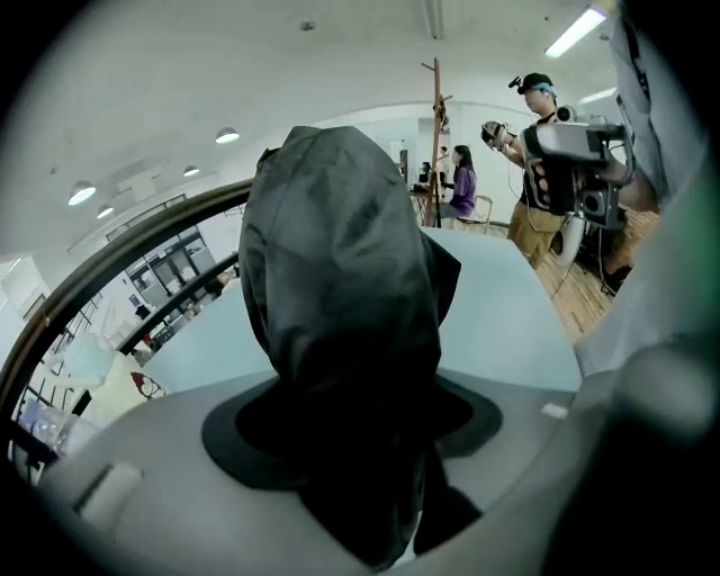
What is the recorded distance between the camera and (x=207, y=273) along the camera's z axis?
48.3cm

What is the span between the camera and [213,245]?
6341 mm

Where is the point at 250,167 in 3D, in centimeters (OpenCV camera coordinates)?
(-367.9, -414.1, 468.3)

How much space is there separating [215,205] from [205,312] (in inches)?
13.00

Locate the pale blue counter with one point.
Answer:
(507,303)

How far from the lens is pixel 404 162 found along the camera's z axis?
10.225ft

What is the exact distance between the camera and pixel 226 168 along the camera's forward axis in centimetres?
479.3

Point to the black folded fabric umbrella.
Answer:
[336, 303]

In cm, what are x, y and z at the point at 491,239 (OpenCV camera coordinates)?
(58.6, -19.9, 60.8)

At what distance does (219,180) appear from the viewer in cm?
522.7

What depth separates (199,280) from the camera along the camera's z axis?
0.463 m

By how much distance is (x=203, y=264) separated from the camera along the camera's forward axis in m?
6.383

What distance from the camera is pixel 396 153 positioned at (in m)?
4.688
